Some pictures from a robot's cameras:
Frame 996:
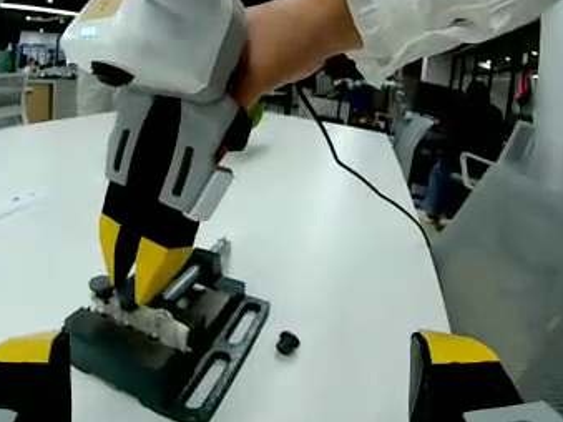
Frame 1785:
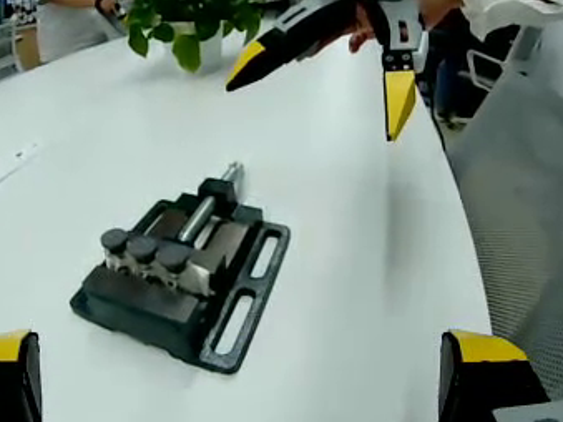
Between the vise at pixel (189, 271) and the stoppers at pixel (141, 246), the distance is 3.5 cm.
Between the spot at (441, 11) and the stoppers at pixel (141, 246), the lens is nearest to the stoppers at pixel (141, 246).
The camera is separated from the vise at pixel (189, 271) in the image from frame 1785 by 22.1 cm.
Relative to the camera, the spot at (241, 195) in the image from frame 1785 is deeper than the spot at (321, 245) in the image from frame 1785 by 5.5 cm.
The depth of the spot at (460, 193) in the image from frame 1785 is 41.3 cm.
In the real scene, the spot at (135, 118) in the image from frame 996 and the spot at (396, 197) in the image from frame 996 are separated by 65.7 cm, point to point.
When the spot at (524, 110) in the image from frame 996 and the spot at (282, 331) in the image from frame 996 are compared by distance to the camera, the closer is the spot at (282, 331) in the image from frame 996.
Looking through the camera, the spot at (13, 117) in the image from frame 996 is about 243.3 cm away.
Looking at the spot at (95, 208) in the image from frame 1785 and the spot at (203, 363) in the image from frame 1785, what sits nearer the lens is the spot at (203, 363) in the image from frame 1785.
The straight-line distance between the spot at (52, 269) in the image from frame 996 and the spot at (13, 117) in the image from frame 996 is 318.0 cm.
